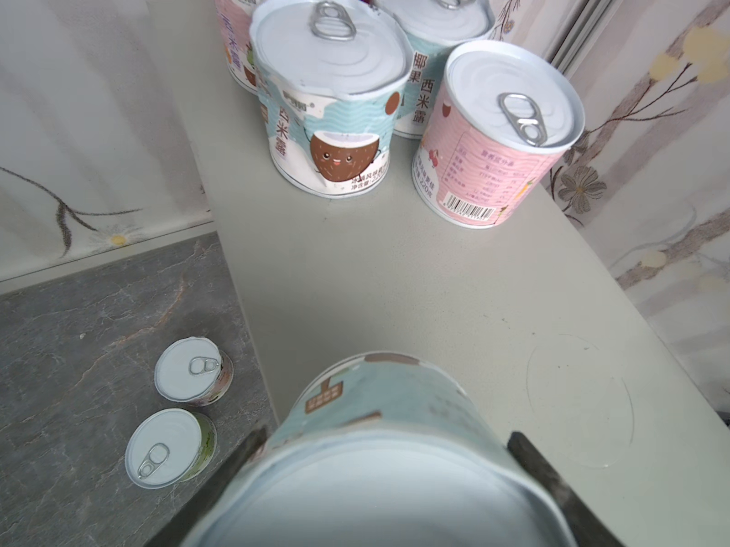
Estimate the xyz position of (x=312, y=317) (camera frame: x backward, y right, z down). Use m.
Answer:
(-0.149, -0.025, 0.020)

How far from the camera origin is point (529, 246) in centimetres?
18.5

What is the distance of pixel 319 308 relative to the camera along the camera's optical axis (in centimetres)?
15.2

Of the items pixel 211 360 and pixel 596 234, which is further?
pixel 596 234

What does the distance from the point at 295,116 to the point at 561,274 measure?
0.564 feet

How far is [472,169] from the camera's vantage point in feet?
0.493

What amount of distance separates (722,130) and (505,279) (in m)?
0.607

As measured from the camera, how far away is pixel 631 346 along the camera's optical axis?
0.166m

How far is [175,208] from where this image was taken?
1.752 feet

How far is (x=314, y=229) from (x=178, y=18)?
188 mm

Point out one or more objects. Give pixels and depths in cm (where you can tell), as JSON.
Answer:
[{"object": "pink can", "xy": [494, 141], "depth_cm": 13.4}, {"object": "teal can", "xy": [379, 411]}]

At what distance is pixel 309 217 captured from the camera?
17.3 centimetres

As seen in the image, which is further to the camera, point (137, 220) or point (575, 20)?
point (575, 20)

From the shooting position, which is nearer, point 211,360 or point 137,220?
point 211,360

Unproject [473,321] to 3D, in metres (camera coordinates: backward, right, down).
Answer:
(-0.160, 0.059, 0.024)

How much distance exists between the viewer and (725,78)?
427mm

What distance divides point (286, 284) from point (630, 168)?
2.454 ft

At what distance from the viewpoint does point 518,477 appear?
0.061 m
